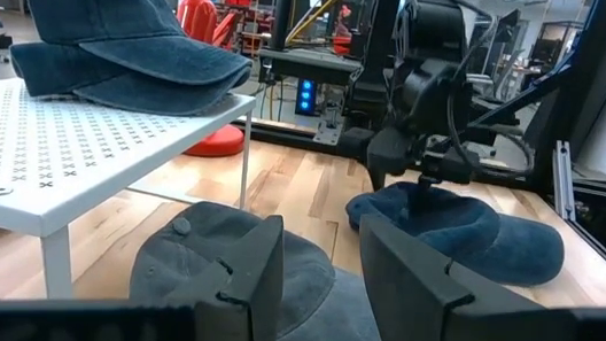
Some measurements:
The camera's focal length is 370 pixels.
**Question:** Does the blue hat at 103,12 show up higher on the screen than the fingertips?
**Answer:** Yes.

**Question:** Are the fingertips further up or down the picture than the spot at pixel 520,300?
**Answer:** Up.

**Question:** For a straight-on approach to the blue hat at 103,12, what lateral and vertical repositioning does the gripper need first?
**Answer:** 17.5 centimeters left / 7.1 centimeters up.

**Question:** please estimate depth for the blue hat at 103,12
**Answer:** 32.7 centimeters.

